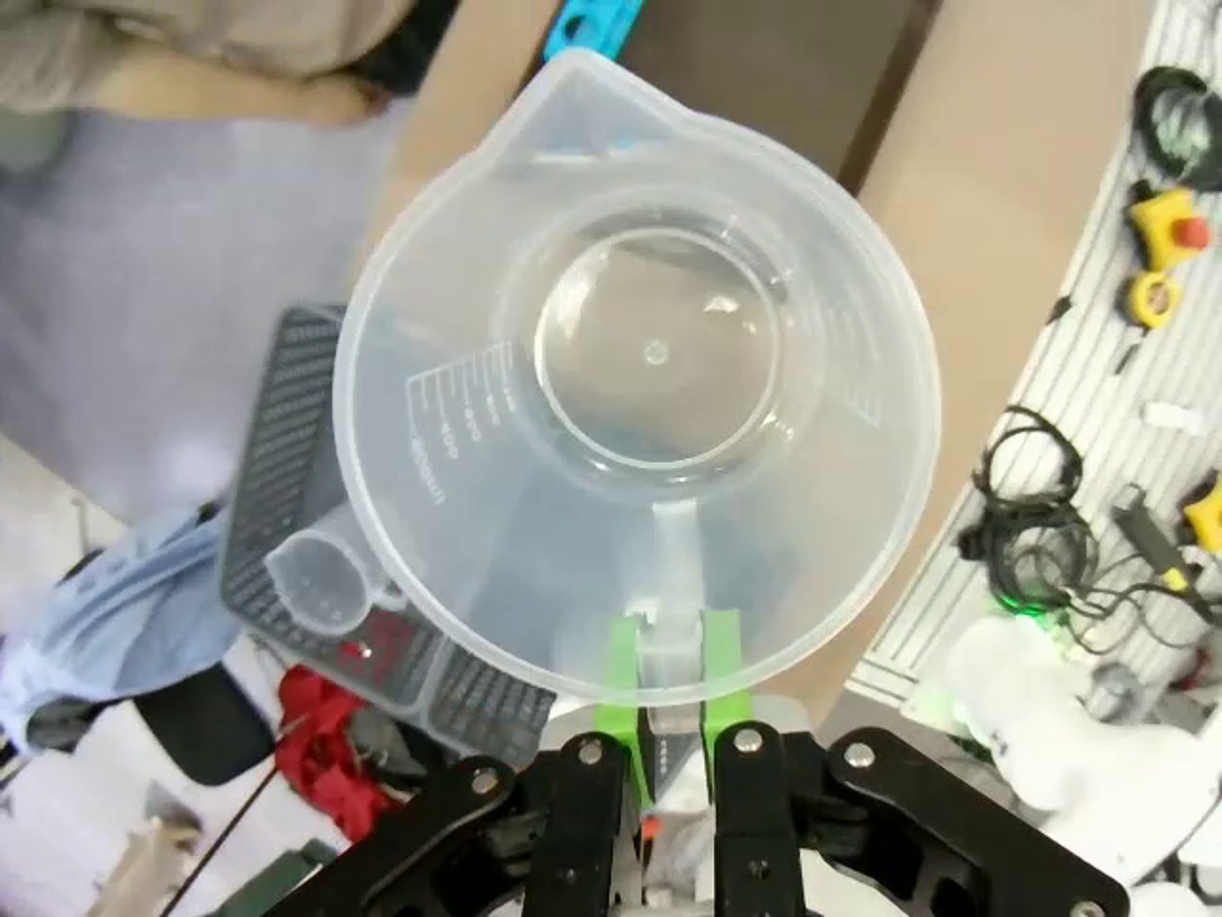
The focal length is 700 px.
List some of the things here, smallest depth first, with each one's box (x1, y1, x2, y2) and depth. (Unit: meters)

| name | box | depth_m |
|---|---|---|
| cardboard box | [369, 0, 1153, 722] | 0.508 |
| small clear measuring cup | [263, 502, 407, 636] | 0.598 |
| gray plastic basket | [221, 308, 554, 766] | 0.613 |
| black coiled cable | [959, 405, 1098, 611] | 0.724 |
| blue denim cloth | [0, 508, 241, 753] | 1.221 |
| red cloth | [275, 665, 395, 842] | 1.619 |

